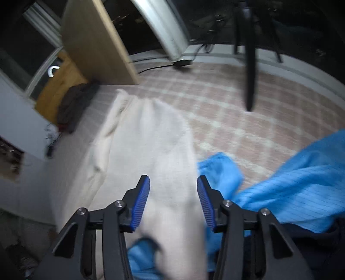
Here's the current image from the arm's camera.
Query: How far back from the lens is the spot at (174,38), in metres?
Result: Approximately 0.269 m
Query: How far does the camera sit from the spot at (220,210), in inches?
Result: Approximately 2.9 in
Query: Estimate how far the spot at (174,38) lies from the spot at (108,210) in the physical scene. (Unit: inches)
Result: Approximately 15.0 in
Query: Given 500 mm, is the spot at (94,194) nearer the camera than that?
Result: Yes
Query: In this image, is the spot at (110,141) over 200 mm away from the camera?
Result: Yes
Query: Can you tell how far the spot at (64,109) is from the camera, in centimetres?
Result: Approximately 38.8 cm
